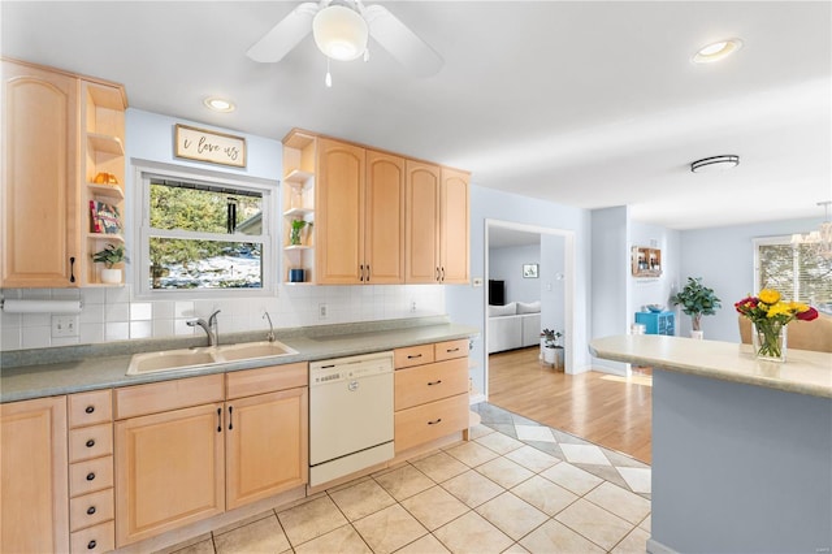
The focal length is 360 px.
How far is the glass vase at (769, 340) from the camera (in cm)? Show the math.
Endpoints: (774, 322), (774, 361)
Real span ≈ 16.2 cm
Apparent span = 361 - 322 = 39 px
Depth = focal length · real span / apparent span = 360 · 16.2 / 39 = 149.5 cm
